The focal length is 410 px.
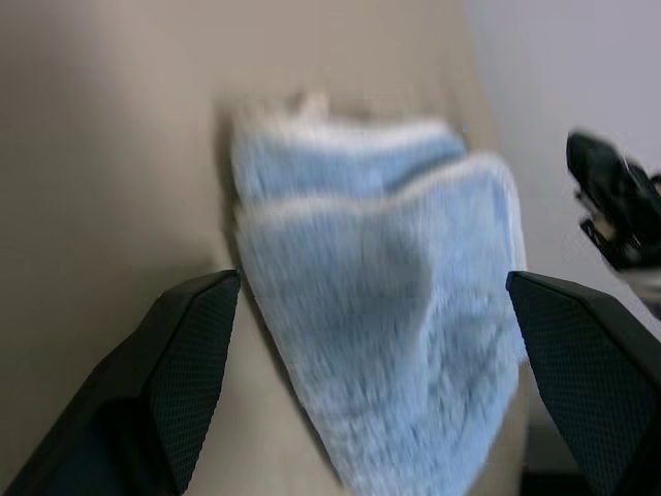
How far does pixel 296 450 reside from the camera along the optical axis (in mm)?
117

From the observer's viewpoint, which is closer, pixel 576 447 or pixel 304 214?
pixel 576 447

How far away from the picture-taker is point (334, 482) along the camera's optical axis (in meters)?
0.13

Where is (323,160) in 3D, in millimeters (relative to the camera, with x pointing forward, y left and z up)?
(126, 2, 28)

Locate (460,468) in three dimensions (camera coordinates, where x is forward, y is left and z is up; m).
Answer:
(0.128, -0.041, -0.070)

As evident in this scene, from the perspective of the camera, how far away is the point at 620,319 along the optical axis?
7.0cm

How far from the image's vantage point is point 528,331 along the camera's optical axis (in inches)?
3.72

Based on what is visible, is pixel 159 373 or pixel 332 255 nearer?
pixel 159 373

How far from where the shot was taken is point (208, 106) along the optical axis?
116mm

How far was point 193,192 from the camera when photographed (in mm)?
105

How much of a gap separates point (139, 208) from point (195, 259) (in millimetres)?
18

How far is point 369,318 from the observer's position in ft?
0.38

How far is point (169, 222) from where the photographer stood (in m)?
0.10

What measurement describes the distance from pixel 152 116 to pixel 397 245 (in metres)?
0.08

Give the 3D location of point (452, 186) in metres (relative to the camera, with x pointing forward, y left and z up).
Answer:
(0.185, -0.056, 0.029)

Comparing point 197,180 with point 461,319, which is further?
point 461,319

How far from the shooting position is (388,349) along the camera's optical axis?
0.381ft

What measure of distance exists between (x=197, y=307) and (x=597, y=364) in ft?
0.23

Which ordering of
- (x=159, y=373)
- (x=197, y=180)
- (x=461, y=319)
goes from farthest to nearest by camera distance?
(x=461, y=319), (x=197, y=180), (x=159, y=373)

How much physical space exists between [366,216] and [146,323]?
0.08 m

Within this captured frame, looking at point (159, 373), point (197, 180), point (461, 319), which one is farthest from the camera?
point (461, 319)

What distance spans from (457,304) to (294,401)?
79 millimetres

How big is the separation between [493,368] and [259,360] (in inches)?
3.24
